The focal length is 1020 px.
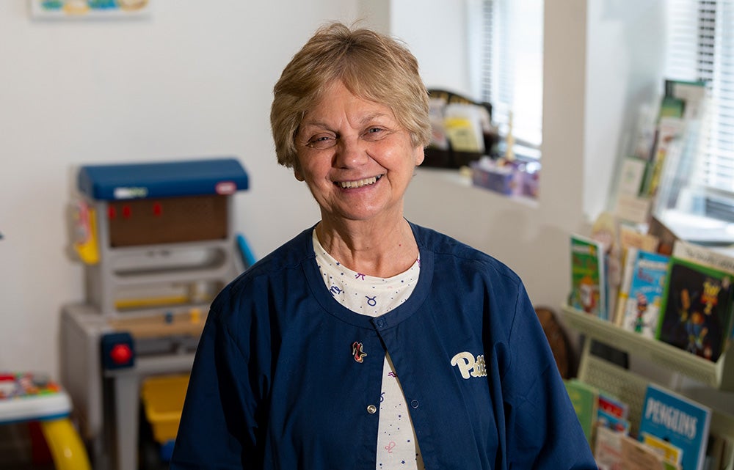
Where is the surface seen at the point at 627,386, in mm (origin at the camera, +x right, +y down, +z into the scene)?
(750, 438, 2953)

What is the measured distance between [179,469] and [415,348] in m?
0.39

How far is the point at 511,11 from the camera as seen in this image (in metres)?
4.17

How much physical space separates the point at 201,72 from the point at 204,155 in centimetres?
35

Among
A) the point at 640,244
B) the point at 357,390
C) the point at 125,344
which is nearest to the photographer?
the point at 357,390

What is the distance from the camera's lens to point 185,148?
427cm

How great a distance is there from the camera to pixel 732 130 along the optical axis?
3.11m

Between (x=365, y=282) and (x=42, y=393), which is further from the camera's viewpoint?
(x=42, y=393)

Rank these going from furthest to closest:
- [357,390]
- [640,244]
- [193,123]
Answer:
[193,123] > [640,244] > [357,390]

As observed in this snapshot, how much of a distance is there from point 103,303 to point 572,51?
6.39 feet

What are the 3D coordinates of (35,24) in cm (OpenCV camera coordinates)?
(-128, -81, 395)

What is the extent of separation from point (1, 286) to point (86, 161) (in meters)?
0.60

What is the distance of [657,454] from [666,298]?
418 millimetres

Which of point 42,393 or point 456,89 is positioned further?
point 456,89

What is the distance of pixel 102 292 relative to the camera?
151 inches

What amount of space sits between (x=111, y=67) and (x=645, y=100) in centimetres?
209

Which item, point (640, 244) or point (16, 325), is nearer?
point (640, 244)

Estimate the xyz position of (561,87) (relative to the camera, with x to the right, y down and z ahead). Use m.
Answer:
(0.63, -0.48, 3.31)

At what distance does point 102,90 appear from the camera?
4.08 metres

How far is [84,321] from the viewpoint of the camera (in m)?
3.82

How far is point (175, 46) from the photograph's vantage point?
417 centimetres

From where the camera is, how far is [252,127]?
4363 millimetres

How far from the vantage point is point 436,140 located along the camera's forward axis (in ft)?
13.9
